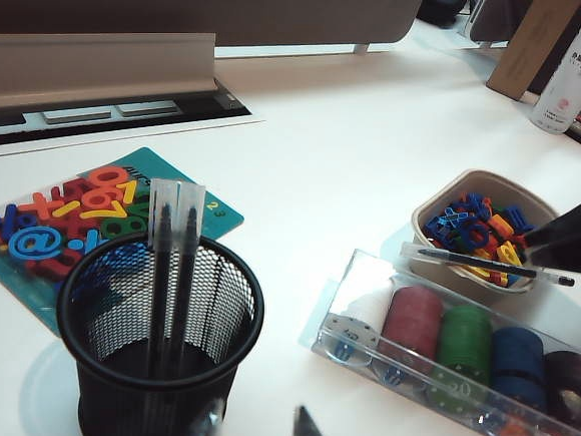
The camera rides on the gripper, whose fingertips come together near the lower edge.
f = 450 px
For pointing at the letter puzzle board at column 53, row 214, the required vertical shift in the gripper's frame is down.
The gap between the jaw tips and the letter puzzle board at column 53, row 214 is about 0.307 metres.
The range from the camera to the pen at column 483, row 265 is 0.359 metres.
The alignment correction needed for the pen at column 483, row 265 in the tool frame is 0.150 metres to the right and 0.111 metres down.
